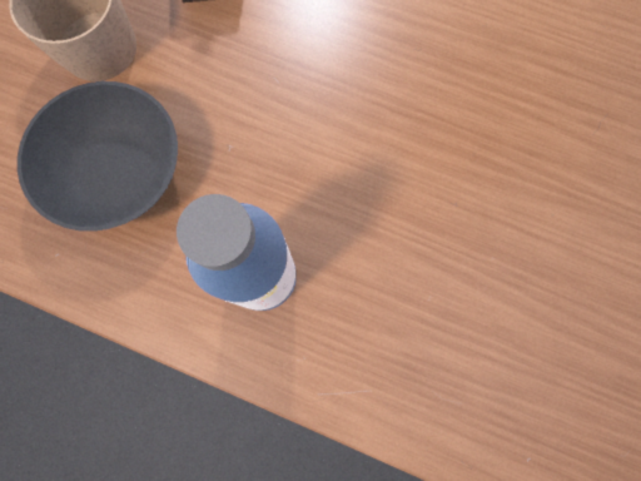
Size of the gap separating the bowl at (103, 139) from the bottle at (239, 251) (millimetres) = 60
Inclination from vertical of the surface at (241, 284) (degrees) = 22
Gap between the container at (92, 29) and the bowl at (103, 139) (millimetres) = 19
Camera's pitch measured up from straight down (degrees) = 12
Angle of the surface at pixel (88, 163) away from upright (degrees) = 90
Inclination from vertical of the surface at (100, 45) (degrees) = 4
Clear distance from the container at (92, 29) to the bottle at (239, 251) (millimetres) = 176
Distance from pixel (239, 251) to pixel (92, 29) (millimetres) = 236
